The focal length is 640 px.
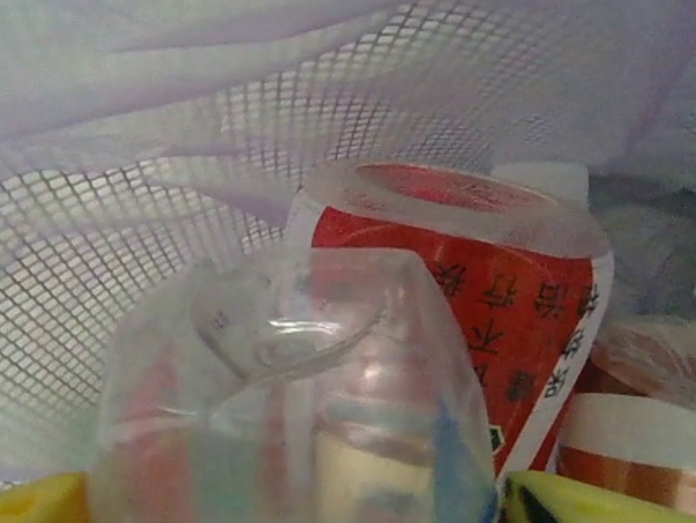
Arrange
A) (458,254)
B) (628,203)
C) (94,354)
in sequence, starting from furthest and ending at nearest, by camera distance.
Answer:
(628,203) → (94,354) → (458,254)

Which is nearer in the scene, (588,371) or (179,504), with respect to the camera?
(179,504)

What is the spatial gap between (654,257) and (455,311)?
0.464 ft

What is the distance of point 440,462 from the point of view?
8.5 cm

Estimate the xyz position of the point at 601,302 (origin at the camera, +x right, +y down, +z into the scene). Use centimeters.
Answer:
(4.8, 0.8, 12.6)

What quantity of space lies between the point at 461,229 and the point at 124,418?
0.07 metres

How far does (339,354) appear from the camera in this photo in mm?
88

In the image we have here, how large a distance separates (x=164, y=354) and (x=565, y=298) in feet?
0.24

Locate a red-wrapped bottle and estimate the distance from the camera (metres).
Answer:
[492, 296], 0.118 metres

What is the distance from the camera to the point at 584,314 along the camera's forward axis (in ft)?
0.40

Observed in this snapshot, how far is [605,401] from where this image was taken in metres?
0.13

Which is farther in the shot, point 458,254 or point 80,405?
point 80,405

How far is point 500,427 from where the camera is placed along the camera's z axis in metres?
0.12

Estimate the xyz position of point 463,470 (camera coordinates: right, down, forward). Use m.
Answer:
(0.015, 0.028, 0.087)

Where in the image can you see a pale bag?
(265, 20)

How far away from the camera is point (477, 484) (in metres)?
0.09

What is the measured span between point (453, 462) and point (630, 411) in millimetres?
54

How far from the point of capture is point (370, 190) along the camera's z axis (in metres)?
0.13

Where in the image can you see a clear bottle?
(297, 426)

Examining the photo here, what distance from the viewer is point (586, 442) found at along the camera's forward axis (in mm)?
130
